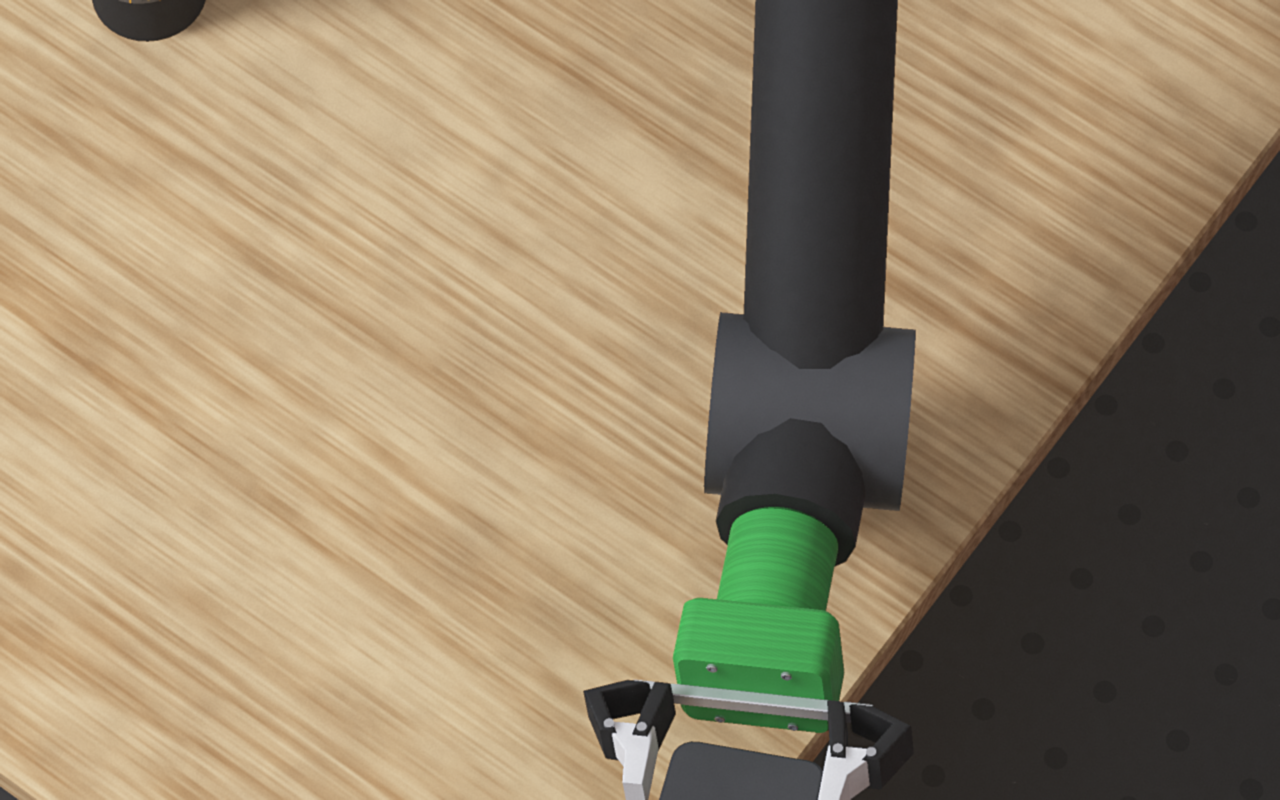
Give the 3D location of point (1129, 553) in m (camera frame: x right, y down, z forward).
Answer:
(0.310, 0.097, 2.910)

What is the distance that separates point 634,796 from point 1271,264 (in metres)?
1.06

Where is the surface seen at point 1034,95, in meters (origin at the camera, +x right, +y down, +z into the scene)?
(0.201, -0.155, 2.342)

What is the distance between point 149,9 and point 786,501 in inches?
17.83

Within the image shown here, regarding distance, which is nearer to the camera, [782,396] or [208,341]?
[782,396]

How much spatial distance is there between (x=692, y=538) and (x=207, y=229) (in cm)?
29.6

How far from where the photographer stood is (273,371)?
2.28 m

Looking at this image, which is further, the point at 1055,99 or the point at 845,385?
the point at 1055,99

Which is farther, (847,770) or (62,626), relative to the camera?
(62,626)

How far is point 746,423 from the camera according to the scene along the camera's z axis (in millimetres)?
2132

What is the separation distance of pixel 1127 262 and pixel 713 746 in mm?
389

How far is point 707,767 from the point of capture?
2.06 m

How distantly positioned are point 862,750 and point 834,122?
0.29 meters

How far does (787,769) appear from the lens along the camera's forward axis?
205.5cm

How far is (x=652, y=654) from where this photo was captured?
221.6 cm

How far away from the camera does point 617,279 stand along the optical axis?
2299 mm

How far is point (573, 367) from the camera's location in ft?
7.48

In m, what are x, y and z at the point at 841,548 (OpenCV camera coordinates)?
(0.094, 0.069, 2.135)

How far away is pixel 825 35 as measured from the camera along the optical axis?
210.4cm

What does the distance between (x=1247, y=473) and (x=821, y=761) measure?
0.34 metres

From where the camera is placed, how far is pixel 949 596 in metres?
2.90
